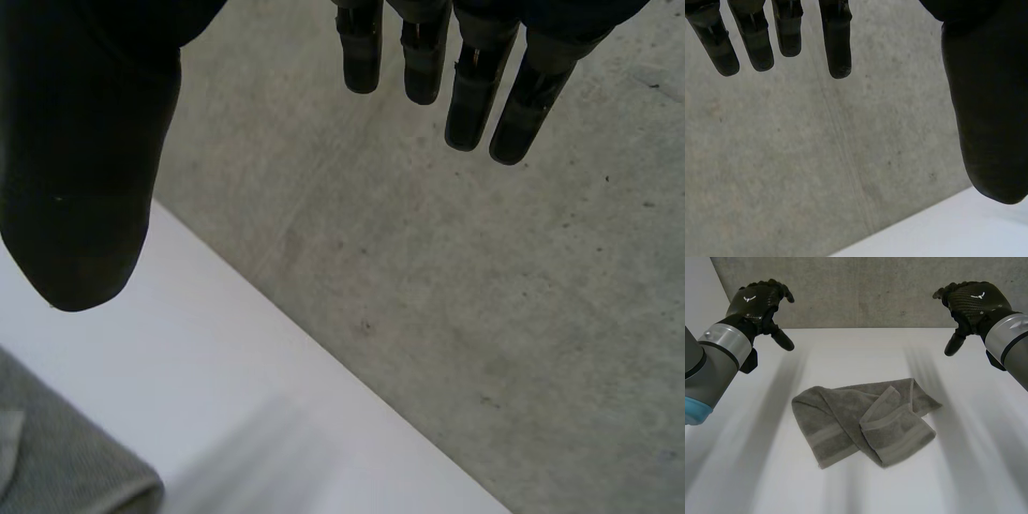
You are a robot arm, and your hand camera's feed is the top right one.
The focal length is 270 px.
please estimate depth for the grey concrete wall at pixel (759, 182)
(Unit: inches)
22.5in
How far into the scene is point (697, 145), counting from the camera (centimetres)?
53.3cm
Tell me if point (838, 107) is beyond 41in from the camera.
Nope
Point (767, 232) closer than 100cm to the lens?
Yep
